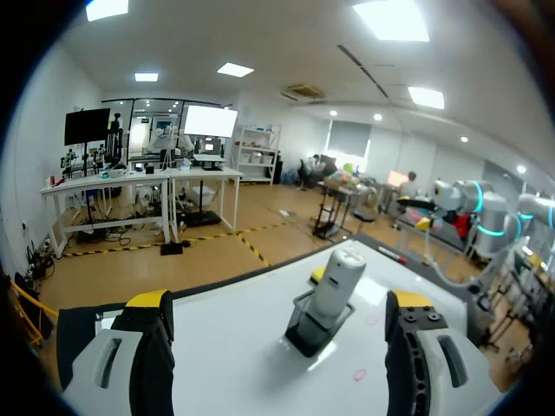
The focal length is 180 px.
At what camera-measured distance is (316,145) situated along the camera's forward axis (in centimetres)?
554.3

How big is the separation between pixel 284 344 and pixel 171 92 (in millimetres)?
6125

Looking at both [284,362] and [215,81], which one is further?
[215,81]

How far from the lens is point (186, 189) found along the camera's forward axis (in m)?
2.884

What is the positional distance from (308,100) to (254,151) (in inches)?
81.85

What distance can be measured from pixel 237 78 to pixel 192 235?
352.0 cm

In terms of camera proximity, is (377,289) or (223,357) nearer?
(223,357)

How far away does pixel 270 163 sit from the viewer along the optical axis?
4.991m

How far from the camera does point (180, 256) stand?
155.0cm

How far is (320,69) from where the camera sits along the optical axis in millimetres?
2355

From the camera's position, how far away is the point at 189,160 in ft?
5.723

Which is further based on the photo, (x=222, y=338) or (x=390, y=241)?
(x=390, y=241)

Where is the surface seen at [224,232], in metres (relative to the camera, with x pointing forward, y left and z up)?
(2.173, 0.707, -0.225)

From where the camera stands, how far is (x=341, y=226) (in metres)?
2.936

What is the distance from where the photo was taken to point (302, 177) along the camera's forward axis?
531.0 centimetres

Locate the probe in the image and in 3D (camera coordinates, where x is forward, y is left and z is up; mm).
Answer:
[336,279], at (207, -66, -79)

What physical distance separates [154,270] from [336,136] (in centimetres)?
539.2

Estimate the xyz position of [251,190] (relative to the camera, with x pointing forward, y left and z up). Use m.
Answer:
(4.198, 0.693, 0.559)
